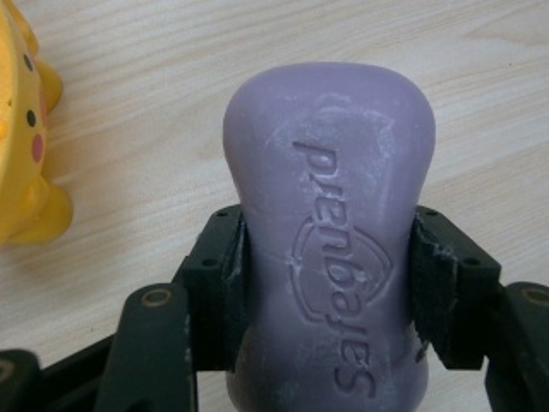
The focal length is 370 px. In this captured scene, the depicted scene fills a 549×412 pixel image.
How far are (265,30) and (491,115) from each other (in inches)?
5.06

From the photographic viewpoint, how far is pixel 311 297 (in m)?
0.072

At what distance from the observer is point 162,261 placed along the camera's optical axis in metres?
0.171

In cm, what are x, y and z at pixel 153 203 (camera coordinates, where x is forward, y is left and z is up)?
(17.6, 5.6, 0.1)

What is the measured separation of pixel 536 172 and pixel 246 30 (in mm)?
169

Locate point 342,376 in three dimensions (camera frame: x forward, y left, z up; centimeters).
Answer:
(7.0, -1.3, -3.3)

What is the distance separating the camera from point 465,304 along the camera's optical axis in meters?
0.065

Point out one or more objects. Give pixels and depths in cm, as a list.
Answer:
- soap (328, 232): 7.3 cm

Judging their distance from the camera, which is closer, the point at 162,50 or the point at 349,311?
the point at 349,311

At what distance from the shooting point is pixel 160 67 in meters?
0.188

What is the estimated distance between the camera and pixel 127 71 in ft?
0.613

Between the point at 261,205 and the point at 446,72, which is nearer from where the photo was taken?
the point at 261,205

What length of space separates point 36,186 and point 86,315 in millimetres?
61

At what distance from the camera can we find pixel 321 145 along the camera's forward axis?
72mm

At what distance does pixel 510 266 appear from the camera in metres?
0.178

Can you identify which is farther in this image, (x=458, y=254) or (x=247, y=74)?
(x=247, y=74)

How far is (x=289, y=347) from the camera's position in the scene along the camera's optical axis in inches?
2.85

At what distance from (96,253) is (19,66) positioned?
0.080m
